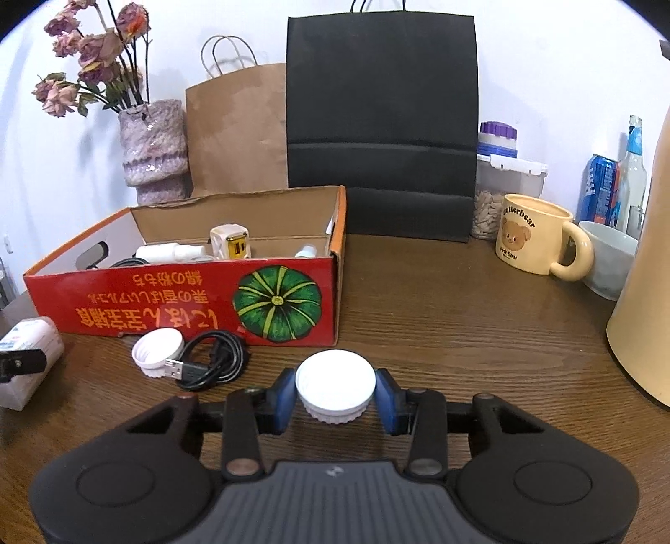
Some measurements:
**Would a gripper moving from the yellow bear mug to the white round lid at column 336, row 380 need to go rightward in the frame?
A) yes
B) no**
B) no

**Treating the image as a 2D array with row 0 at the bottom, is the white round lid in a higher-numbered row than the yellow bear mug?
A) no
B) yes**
A) no

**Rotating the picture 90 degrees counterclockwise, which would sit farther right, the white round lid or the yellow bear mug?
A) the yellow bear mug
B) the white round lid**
B) the white round lid

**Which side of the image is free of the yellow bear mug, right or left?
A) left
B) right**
A) left

